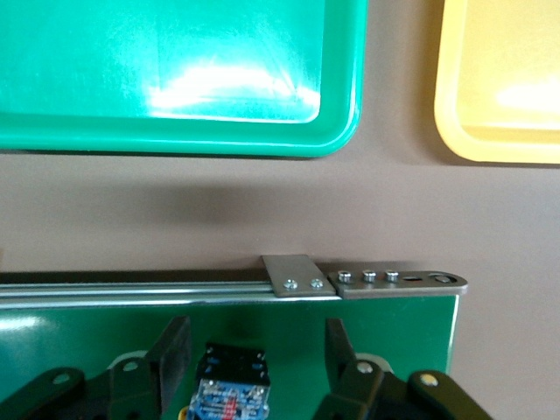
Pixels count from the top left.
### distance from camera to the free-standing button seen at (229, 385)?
15.5 cm or so.

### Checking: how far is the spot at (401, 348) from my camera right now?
I'd estimate 19.7 cm.

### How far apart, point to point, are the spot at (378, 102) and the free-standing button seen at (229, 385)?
Around 19.8 cm, point to point.

